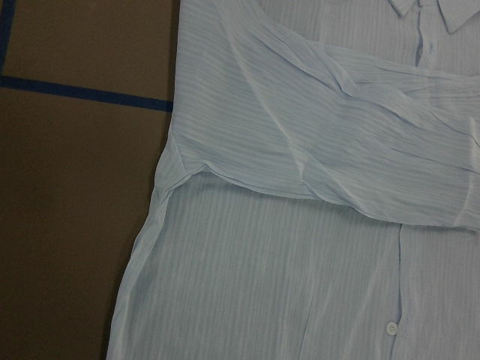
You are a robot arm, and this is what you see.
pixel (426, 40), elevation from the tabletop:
0.00 m
